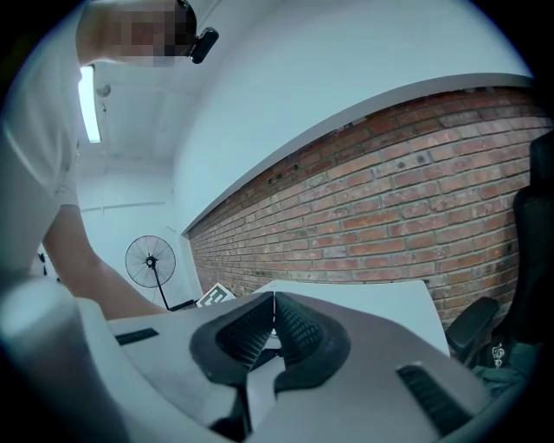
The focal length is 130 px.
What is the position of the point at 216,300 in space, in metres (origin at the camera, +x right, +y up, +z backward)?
(-0.109, -0.141, -0.204)

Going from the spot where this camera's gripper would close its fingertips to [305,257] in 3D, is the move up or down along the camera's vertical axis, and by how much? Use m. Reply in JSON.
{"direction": "down", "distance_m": 0.128}

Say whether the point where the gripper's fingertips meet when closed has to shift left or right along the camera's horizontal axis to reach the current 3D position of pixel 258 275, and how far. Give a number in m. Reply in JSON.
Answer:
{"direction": "left", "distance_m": 0.134}

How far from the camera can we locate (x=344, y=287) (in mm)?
506

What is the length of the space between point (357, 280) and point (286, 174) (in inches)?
24.88

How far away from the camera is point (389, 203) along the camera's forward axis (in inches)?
15.78

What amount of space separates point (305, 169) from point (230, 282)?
4.067 feet

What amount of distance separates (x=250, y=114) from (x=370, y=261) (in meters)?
0.966

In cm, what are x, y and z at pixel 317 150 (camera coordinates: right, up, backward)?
(18.8, 34.3, -55.8)

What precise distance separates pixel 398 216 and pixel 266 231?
2.256 feet

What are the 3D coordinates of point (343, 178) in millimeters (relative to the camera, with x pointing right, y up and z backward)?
(279, 187, -505)

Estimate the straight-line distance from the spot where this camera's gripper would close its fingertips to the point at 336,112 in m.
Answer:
0.550

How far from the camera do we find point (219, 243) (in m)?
1.290

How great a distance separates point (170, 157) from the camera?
6.976ft

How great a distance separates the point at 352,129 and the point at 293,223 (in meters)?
0.526

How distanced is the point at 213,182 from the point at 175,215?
1812 mm

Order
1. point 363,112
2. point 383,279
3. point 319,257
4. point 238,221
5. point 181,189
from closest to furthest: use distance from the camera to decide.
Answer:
point 363,112 → point 383,279 → point 319,257 → point 238,221 → point 181,189

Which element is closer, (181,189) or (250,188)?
(250,188)

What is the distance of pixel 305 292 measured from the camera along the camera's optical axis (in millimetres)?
565

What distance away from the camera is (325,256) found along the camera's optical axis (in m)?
0.588

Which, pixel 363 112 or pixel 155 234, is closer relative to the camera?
pixel 363 112

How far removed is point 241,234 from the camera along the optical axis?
3.303 ft

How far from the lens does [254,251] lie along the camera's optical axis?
91.9cm

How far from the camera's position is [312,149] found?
0.574 meters

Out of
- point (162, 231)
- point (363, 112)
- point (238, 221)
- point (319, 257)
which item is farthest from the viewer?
point (162, 231)

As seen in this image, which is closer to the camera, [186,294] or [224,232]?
[224,232]

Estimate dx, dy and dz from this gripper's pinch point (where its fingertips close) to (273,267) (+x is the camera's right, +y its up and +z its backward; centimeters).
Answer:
(-1.5, -23.6, -70.6)
